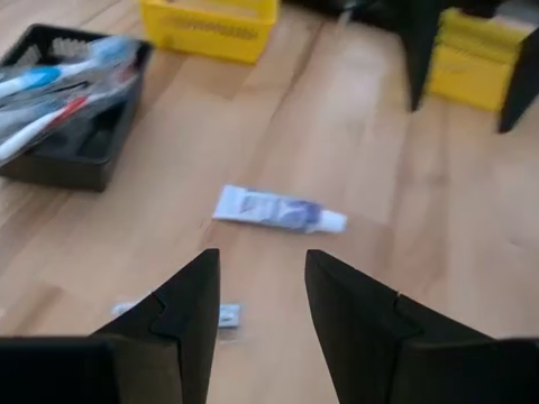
[request] How much does the wrist need to advance for the fingertips to be even with the small white toothpaste tube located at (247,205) in m? Answer in JSON.
[reply] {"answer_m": 0.175}
